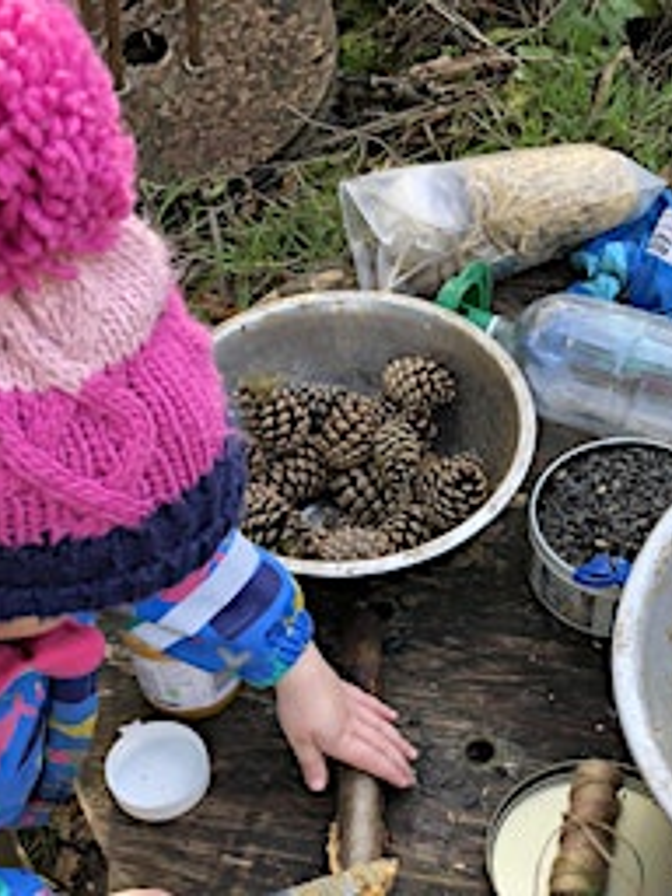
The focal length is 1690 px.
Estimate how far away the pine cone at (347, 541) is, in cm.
204.1
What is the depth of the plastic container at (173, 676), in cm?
190.4
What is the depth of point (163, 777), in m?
1.89
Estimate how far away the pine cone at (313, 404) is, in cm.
219.1
